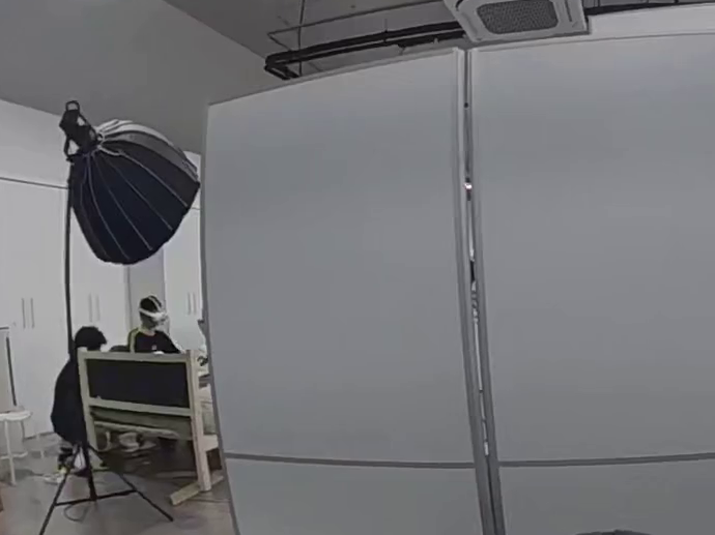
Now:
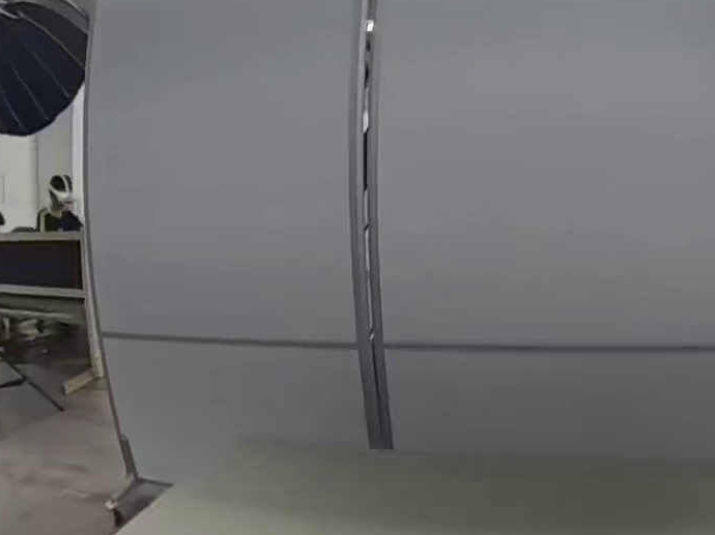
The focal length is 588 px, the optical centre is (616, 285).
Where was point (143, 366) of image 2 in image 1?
[267, 485]
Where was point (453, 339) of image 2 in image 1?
[561, 454]
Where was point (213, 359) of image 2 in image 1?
[336, 477]
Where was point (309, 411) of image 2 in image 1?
[428, 523]
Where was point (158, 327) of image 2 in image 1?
[281, 448]
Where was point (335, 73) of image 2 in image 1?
[439, 220]
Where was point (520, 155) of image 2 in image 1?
[613, 286]
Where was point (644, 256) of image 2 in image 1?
out of view
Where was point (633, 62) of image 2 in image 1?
[706, 193]
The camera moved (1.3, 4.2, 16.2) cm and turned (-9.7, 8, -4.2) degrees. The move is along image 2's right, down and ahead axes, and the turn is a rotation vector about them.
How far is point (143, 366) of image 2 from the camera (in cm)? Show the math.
Same point in image 1: (267, 485)
Lens distortion: too large to triangulate
Estimated depth ≈ 139.2 cm
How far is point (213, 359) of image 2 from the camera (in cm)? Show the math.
Same point in image 1: (336, 477)
Lens distortion: too large to triangulate
Estimated depth ≈ 140.7 cm
